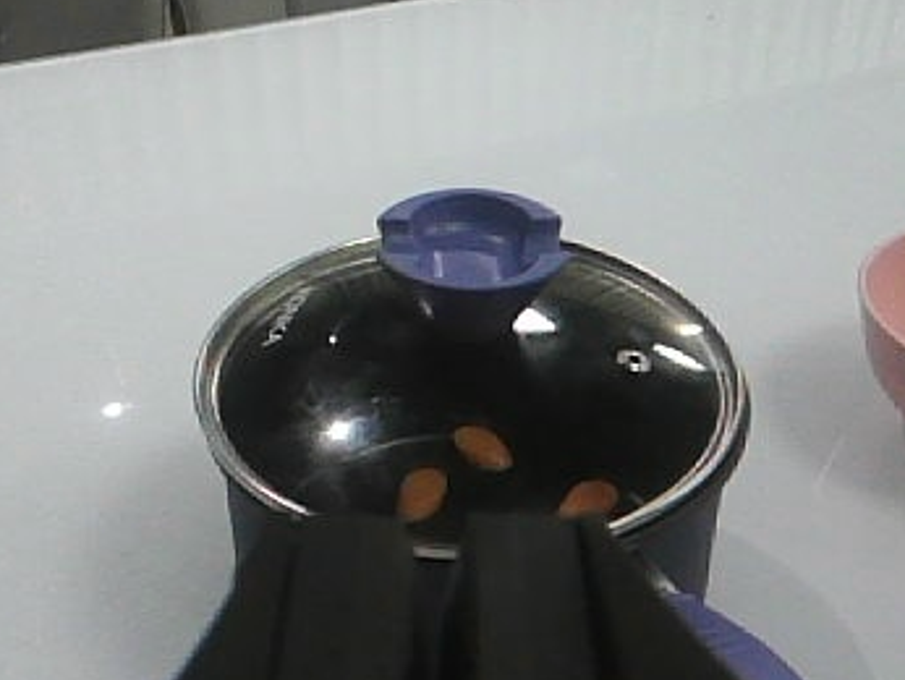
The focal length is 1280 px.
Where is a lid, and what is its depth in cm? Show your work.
Pixel: (396, 328)
Edges: (200, 406), (716, 337)
Size in pixels = √((716 - 200)² + (406 - 337)²) = 521 px
Physical size ≈ 16.7 cm
Depth = focal length × physical size / size in pixels = 1280 × 16.7 / 521 = 41.0 cm
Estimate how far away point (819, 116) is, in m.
0.787
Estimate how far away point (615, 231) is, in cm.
66.9
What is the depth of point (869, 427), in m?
0.524
